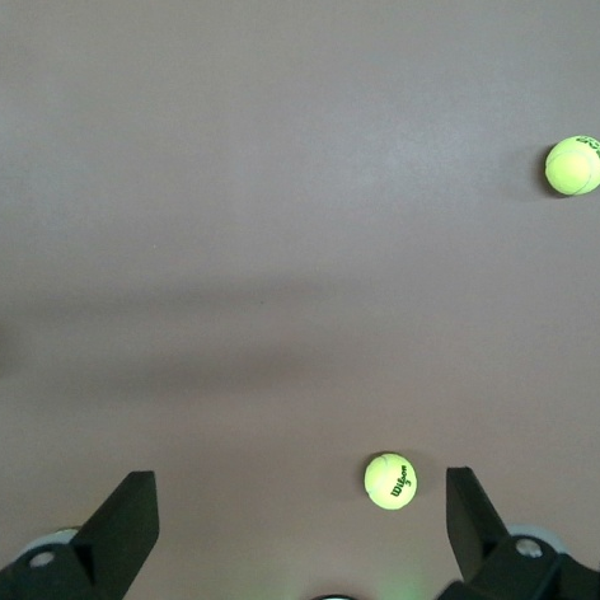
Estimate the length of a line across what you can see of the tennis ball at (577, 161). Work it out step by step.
Real span ≈ 6.5 cm
Opposite edges: (577, 136), (577, 195)
Span in the image = 195 - 136 = 59 px
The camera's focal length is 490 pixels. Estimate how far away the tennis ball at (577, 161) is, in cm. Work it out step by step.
Depth = focal length * real span / span in the image = 490 * 6.5 / 59 = 54.0 cm
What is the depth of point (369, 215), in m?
0.615
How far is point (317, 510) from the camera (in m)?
0.690
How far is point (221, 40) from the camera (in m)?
0.581
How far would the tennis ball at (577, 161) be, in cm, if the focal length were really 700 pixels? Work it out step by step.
Depth = focal length * real span / span in the image = 700 * 6.5 / 59 = 77.1 cm
